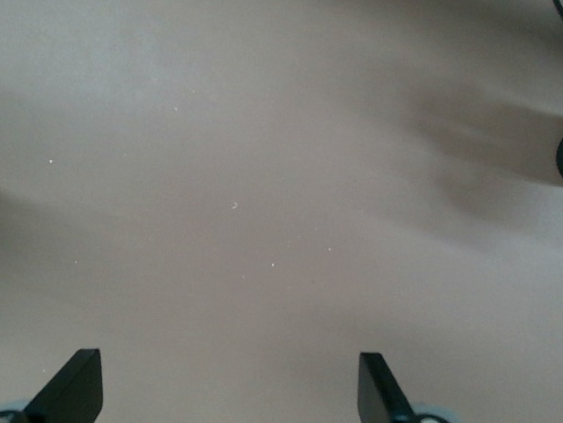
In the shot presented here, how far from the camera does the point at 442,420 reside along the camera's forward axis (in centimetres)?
11.0

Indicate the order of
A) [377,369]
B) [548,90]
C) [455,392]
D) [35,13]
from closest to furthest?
[377,369], [35,13], [548,90], [455,392]

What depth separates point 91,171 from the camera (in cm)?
60.4

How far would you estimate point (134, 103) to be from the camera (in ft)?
1.957

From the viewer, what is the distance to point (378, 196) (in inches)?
24.61

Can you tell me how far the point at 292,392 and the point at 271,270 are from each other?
188mm

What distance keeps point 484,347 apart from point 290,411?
0.986 ft

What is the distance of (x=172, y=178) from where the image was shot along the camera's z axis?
0.610 metres

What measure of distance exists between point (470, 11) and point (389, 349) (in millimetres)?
489

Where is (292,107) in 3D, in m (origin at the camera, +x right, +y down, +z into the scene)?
(0.015, -0.144, 0.606)

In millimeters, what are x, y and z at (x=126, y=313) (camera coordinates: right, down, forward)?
(-225, 148, 628)

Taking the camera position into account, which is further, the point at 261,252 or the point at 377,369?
the point at 261,252

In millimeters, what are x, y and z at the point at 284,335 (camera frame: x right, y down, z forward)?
(4, 180, 642)

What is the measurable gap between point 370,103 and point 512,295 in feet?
1.136

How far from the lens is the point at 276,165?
0.614 meters

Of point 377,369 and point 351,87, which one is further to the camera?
point 351,87

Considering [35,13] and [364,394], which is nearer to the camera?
[364,394]

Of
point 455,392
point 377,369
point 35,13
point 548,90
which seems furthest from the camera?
point 455,392

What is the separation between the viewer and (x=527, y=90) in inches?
24.32

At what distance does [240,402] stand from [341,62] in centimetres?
50.9

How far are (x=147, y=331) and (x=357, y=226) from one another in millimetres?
339

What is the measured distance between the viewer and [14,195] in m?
0.603

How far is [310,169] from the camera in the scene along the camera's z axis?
0.617 metres
